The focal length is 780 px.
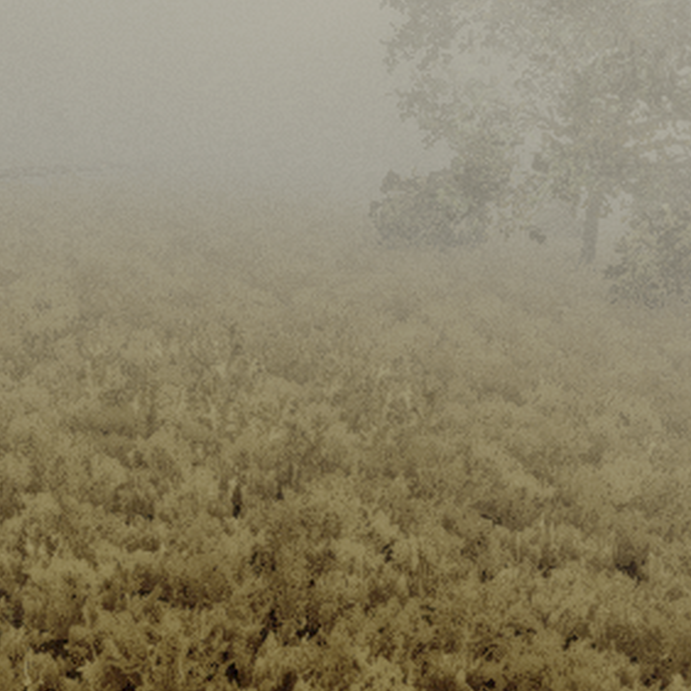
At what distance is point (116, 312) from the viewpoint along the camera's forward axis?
45.5 feet

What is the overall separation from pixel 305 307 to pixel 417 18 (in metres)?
12.1

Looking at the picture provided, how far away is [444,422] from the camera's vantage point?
10.1m

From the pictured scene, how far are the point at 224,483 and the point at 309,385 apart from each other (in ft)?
11.4

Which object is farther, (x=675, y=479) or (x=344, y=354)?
(x=344, y=354)

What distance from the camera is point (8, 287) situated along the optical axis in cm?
1540

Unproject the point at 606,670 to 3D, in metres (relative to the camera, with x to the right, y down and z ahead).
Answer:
(1.85, 2.35, 5.70)

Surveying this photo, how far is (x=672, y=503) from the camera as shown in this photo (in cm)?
859

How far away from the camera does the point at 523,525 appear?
802 centimetres

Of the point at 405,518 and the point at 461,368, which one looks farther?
the point at 461,368

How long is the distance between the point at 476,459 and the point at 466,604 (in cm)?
339

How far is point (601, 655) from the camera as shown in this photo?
567 cm

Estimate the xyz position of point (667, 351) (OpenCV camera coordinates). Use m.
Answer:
(6.05, 0.21, 15.92)

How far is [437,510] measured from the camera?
7624 millimetres

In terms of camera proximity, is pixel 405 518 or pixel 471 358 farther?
pixel 471 358

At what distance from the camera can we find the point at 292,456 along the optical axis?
8.30 meters

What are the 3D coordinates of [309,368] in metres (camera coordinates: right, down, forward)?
(-0.59, 0.39, 11.98)

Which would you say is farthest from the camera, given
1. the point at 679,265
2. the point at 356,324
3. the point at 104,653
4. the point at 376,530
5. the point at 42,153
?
the point at 42,153

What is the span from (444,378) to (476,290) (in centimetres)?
698

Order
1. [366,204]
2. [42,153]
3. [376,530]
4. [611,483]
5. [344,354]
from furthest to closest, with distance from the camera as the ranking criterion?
[42,153] > [366,204] > [344,354] > [611,483] > [376,530]

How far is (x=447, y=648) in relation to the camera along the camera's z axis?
18.7ft

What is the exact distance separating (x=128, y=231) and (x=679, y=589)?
2050cm

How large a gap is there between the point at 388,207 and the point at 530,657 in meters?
22.3
